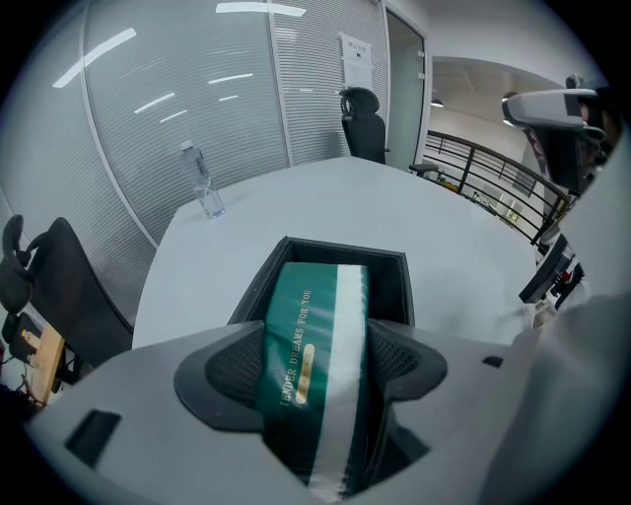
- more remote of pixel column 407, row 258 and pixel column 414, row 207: Pixel column 414, row 207.
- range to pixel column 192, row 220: 40.8 centimeters.
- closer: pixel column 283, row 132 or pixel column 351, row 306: Pixel column 351, row 306.
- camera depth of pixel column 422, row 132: 154.8 centimeters.
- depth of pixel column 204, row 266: 26.0 centimeters.
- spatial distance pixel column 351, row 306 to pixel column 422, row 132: 281.6 centimeters.
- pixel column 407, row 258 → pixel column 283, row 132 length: 104.1 centimeters.
